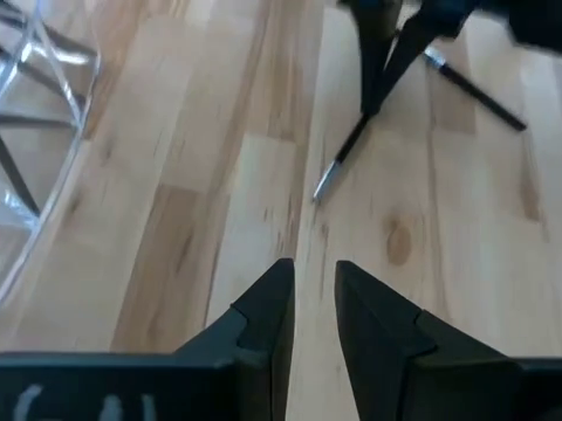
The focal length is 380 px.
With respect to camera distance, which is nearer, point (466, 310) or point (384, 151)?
point (466, 310)

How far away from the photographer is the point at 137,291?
20.0cm

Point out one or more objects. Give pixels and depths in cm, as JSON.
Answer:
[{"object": "liner", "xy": [349, 149], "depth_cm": 26.2}]

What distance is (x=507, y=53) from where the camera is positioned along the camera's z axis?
34.0cm

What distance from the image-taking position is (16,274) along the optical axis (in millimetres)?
192

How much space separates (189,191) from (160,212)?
0.021 m

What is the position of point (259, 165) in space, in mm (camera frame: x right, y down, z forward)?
(-14, -29, 245)

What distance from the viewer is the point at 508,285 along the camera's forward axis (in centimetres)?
24.4

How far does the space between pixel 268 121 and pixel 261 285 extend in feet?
0.629

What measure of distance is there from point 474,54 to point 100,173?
1.045ft

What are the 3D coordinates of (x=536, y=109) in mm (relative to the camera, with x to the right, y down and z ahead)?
(218, -86, 318)

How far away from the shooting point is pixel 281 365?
66 millimetres

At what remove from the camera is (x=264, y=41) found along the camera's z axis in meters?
0.289

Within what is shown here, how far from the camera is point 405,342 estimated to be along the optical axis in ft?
0.204

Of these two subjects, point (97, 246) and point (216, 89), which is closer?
point (97, 246)

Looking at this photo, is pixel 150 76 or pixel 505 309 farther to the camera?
pixel 150 76

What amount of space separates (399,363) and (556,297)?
0.248 m

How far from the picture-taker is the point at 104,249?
0.675 feet
